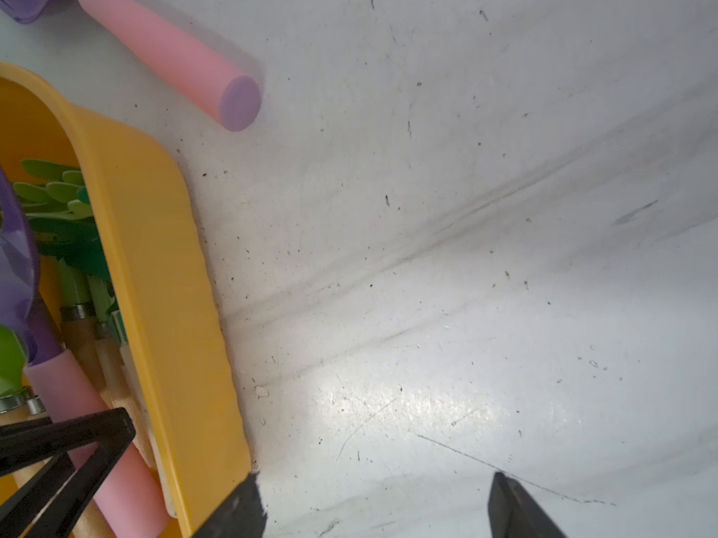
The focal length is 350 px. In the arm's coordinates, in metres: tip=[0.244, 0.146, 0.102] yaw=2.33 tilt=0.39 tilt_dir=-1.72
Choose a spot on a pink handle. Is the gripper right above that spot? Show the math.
Pink handle: pixel (223, 91)
Spot straight below the gripper: (425, 375)
Gap right in the picture ≈ -0.090 m
Gap up in the picture ≈ 0.125 m
Picture right, in the arm's axes = (cos(yaw), sin(yaw)) = (cos(2.33), sin(2.33)) = (-0.688, 0.725)
Picture up, in the arm's axes = (-sin(yaw), cos(yaw)) = (-0.725, -0.688)
Move = gap right · picture right + gap up · picture up = -0.090 · (-0.688, 0.725) + 0.125 · (-0.725, -0.688) = (-0.029, -0.151) m
Goal = tip + move = (0.244, 0.146) + (-0.029, -0.151) = (0.215, -0.005) m
Length of the move = √((-0.029)² + (-0.151)²) = 0.154 m
Lined up (within 0.02 m)? 0.154 ≥ 0.02, so no
